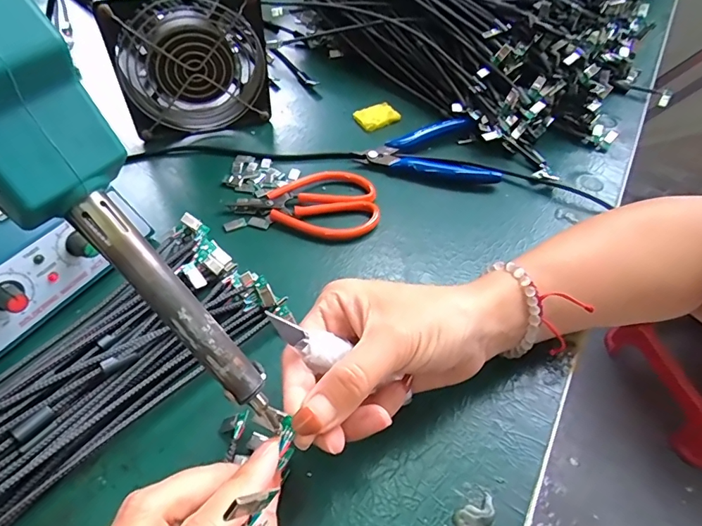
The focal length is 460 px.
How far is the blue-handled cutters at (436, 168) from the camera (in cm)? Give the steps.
Endpoints: (366, 161), (502, 173)
Physical span ≈ 12.0 cm
Span in pixels = sqrt((502 - 366)^2 + (173 - 161)^2) = 137 px
Depth = focal length * physical span / span in pixels = 460 * 12.0 / 137 = 40.3 cm
